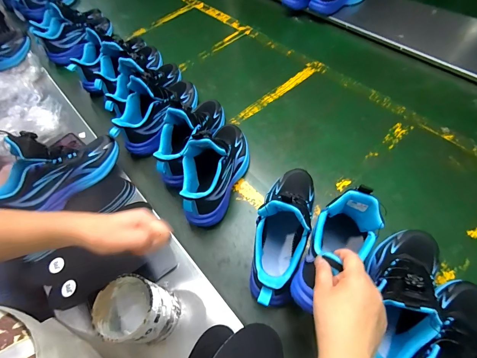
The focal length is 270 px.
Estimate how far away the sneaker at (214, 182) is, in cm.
54.0
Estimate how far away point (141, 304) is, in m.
0.364
